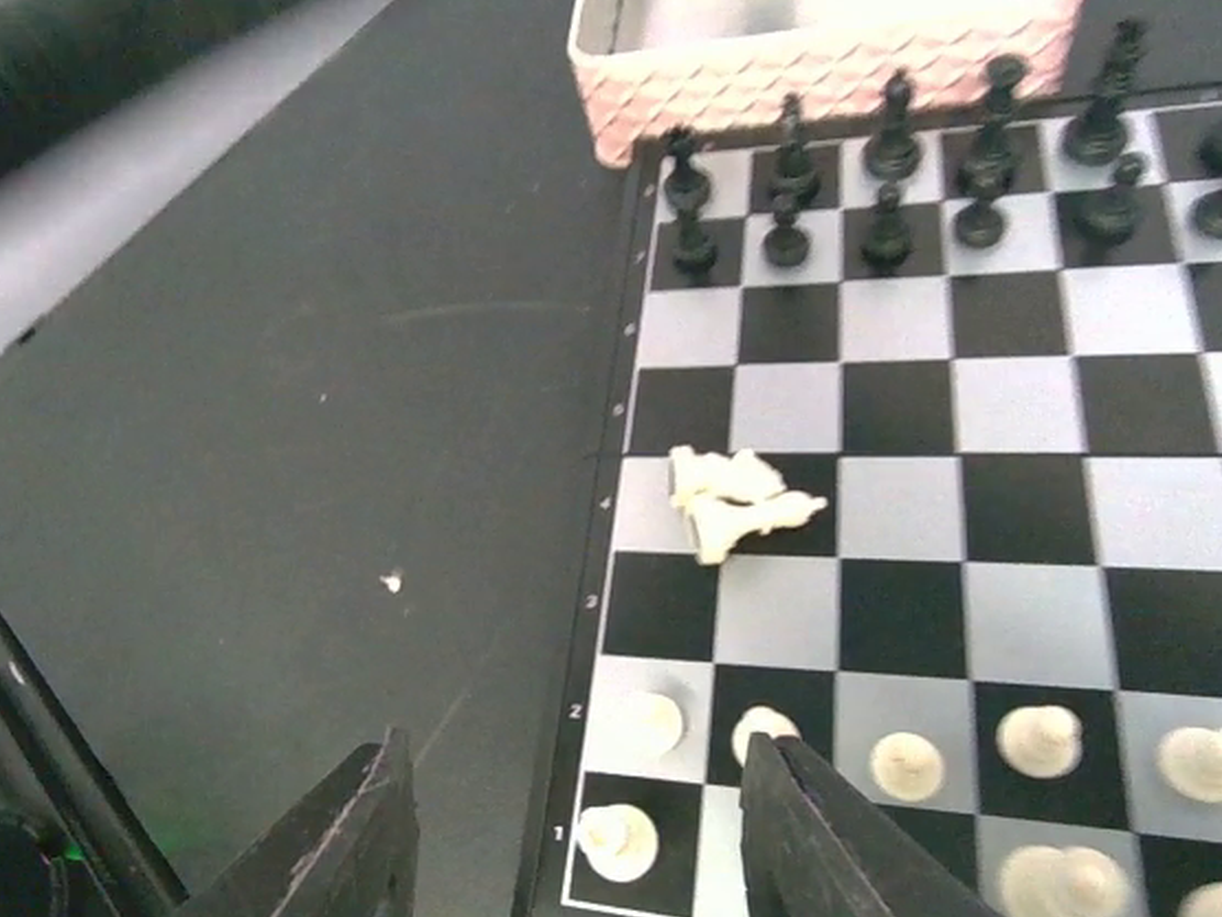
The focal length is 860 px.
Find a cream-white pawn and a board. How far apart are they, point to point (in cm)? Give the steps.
Cream-white pawn: at (1205, 761), depth ≈ 18.5 cm
Board: at (1025, 421), depth ≈ 23.8 cm
Offset across the image ≈ 7.9 cm
Depth offset = 23.8 − 18.5 = 5.3 cm
Straight-line distance = √(offset across the image² + depth offset²) = √(7.9² + 5.3²) = 9.5 cm
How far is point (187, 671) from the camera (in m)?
0.295
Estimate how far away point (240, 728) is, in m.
0.279
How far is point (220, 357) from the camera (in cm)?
36.5
